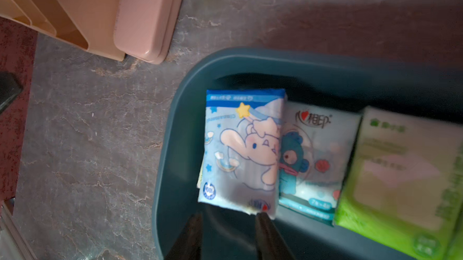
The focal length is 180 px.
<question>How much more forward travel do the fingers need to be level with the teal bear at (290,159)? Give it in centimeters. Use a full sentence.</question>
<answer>The approach depth from the fingertips to the teal bear at (290,159) is about 3.7 centimeters.</answer>
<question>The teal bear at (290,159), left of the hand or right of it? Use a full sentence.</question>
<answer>The teal bear at (290,159) is positioned to the gripper's right.</answer>
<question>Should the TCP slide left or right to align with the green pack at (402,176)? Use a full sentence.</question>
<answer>With the gripper as reference, the green pack at (402,176) sits to the right.</answer>
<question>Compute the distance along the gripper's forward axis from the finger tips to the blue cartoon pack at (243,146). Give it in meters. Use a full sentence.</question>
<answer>Projected onto the approach axis, the distance from the fingertips to the blue cartoon pack at (243,146) comes to 0.030 meters.</answer>
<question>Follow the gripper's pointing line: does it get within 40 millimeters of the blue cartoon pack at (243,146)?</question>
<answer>yes</answer>
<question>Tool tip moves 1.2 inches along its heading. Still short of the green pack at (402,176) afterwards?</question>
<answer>no</answer>
